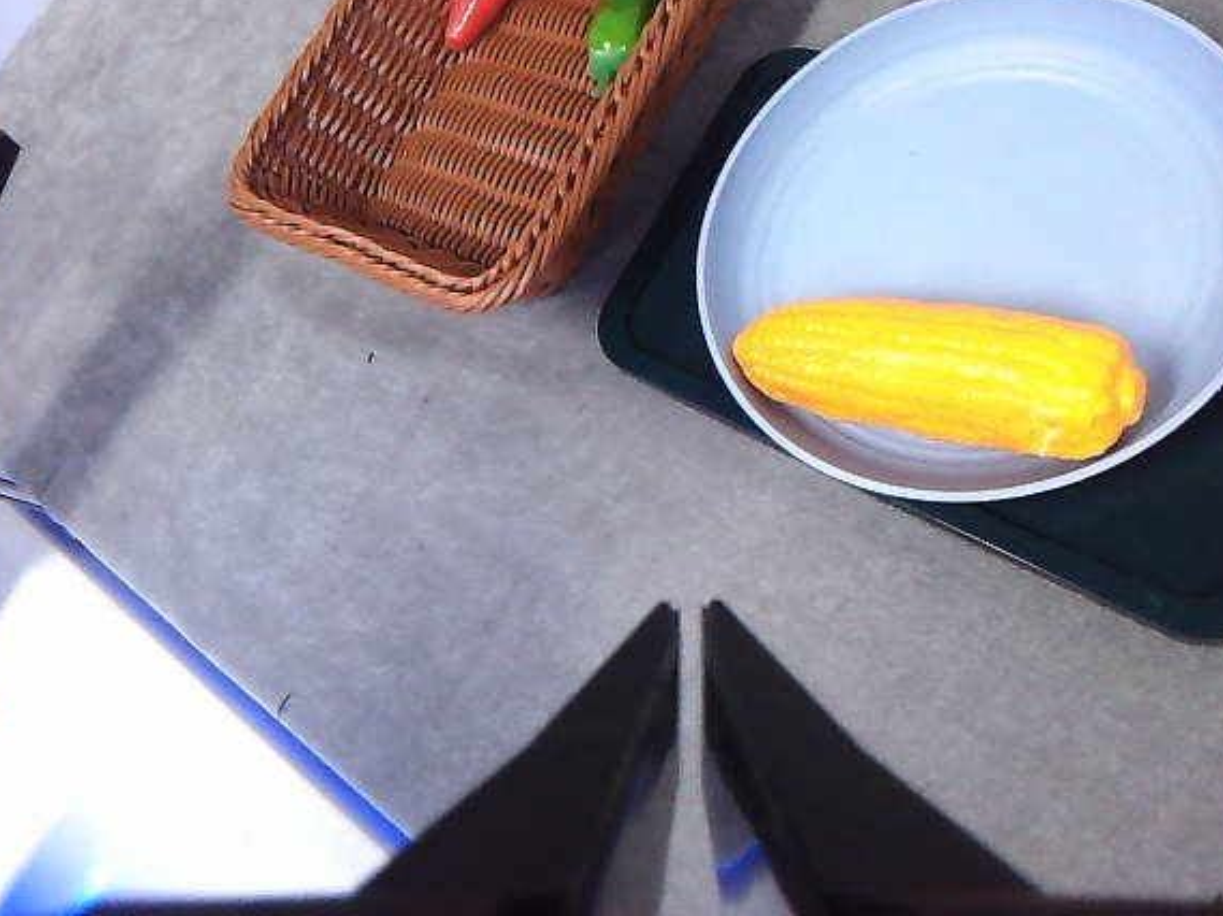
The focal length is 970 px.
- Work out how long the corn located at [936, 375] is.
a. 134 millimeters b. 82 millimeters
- a.
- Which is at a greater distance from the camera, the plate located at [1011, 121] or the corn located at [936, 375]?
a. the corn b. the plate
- b.
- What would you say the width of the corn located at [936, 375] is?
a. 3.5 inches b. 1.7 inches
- b.
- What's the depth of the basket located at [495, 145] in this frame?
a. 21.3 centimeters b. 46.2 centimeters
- b.
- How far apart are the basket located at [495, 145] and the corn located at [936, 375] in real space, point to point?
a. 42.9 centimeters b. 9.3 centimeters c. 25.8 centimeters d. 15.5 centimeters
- c.
